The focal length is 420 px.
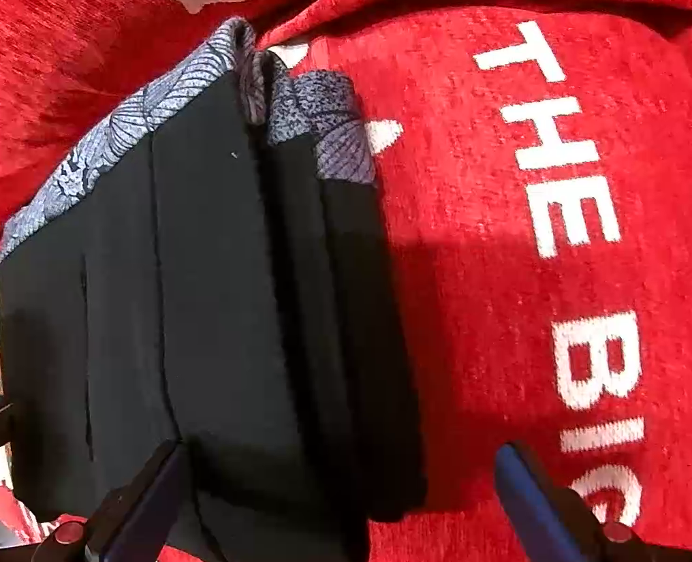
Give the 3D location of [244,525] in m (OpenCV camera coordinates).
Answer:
(-0.032, 0.075, 0.112)

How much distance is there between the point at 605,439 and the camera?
0.403 ft

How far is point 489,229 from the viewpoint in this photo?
0.152 metres

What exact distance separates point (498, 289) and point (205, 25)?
0.647 ft

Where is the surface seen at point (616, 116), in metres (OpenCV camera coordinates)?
(0.107, -0.070, 0.135)

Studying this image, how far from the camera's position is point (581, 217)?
5.44 inches

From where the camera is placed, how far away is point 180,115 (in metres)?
0.136

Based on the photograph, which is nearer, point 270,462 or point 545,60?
point 270,462

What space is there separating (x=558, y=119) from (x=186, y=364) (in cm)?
16.4

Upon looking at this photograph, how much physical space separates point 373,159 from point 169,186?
0.281 feet

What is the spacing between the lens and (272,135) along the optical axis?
0.465ft

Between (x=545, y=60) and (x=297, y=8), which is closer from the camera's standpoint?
(x=545, y=60)

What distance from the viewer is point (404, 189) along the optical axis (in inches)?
6.63

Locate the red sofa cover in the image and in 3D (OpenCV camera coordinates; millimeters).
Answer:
(590, 345), at (87, 21, 131)

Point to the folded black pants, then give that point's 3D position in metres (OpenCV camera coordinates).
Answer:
(216, 311), at (-0.039, 0.009, 0.123)

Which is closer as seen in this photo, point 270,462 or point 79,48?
point 270,462

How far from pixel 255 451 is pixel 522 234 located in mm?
119

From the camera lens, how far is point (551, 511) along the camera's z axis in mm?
72

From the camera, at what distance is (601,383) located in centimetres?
12.7
